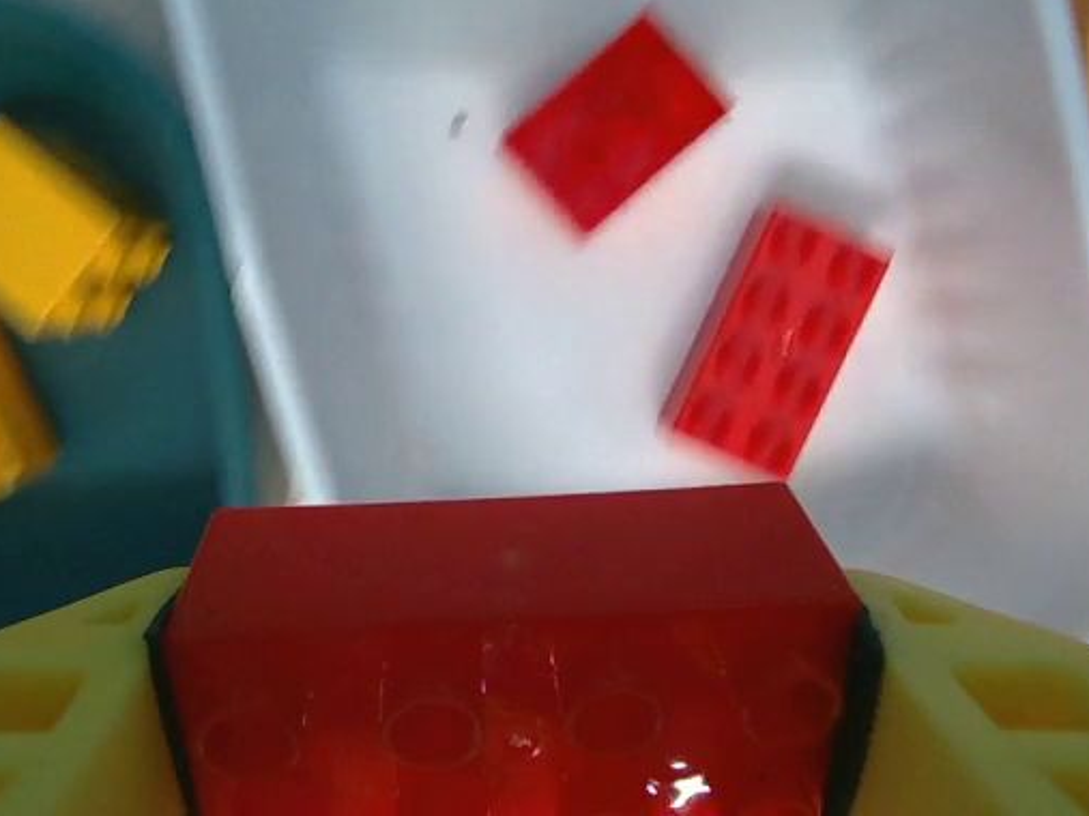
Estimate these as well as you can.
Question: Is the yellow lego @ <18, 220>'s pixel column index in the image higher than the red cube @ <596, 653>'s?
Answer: no

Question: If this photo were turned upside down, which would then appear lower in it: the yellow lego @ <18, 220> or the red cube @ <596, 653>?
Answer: the yellow lego

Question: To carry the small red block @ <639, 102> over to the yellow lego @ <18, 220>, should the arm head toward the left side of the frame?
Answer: yes

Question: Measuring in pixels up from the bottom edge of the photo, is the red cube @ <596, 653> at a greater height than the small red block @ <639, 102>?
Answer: no

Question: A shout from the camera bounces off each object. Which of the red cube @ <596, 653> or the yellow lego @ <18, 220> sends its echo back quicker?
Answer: the red cube

